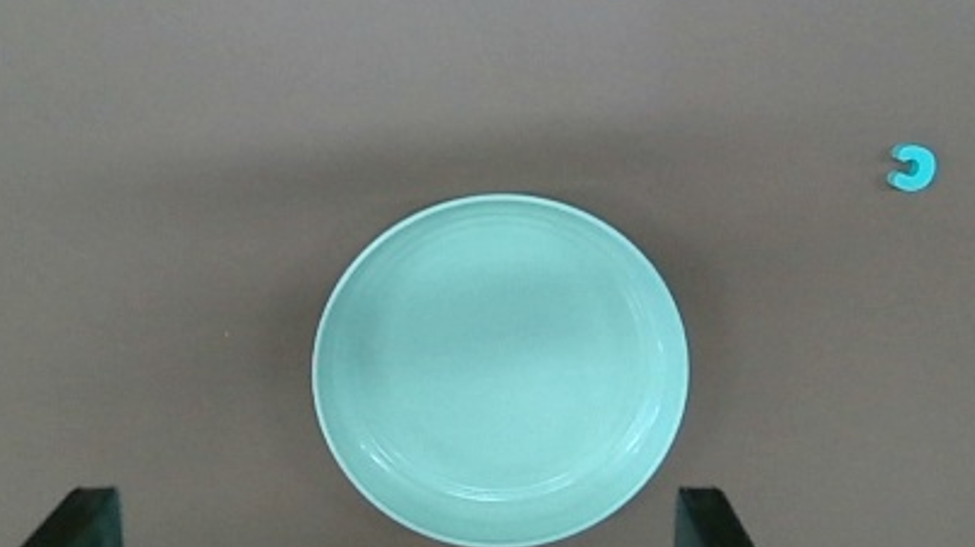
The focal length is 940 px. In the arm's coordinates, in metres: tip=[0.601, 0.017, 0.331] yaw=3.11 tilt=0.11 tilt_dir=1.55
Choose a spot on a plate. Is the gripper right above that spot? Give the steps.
Plate: pixel (504, 349)
Spot straight below the gripper: (439, 148)
Error right in the picture: about 0.033 m
Error up in the picture: about -0.111 m
Picture right, in the arm's axes = (cos(yaw), sin(yaw)) = (cos(3.11), sin(3.11)) = (-1.000, 0.032)
Picture up, in the arm's axes = (-sin(yaw), cos(yaw)) = (-0.032, -1.000)
Move = error right * picture right + error up * picture up = 0.033 * (-1.000, 0.032) + (-0.111) * (-0.032, -1.000) = (-0.029, 0.112) m
Goal = tip + move = (0.601, 0.017) + (-0.029, 0.112) = (0.572, 0.129) m
Distance to move = sqrt((-0.029)^2 + 0.112^2) = 0.116 m
Lined up (within 0.02 m)? 0.116 >= 0.02, so no
